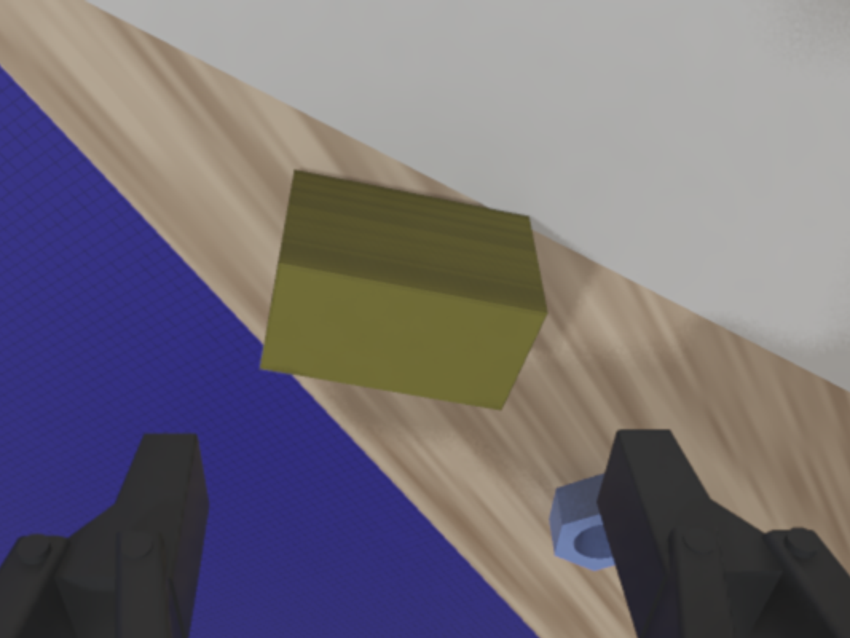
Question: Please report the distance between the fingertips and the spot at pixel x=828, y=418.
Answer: 5.4 inches.

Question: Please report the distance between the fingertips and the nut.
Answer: 4.1 inches.

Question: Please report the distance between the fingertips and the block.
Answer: 1.3 inches.

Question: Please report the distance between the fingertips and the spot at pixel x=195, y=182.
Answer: 3.1 inches.

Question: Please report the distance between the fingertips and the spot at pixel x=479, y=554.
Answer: 5.3 inches.

